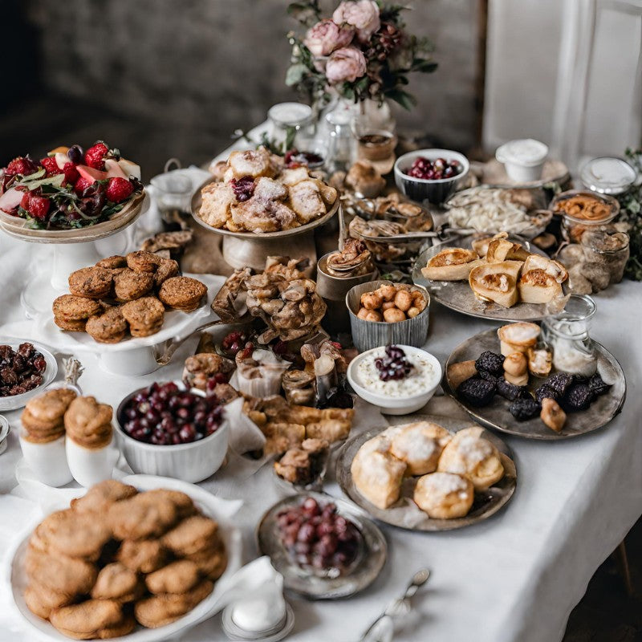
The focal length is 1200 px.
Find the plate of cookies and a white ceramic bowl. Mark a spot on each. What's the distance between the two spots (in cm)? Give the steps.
Plate of cookies: at (428, 474), depth ≈ 147.4 cm
White ceramic bowl: at (174, 455), depth ≈ 145.0 cm
Offset across the image ≈ 30.9 cm
Depth offset = 147.4 - 145.0 = 2.4 cm
Total distance = √(offset across the image² + depth offset²) = √(30.9² + 2.4²) = 31.0 cm
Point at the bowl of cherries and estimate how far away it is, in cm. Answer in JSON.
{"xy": [172, 432], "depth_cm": 145.0}
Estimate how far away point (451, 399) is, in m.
1.64
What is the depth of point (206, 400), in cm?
146.9
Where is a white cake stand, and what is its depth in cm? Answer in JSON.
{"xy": [134, 346], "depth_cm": 161.0}
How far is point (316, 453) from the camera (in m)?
1.48
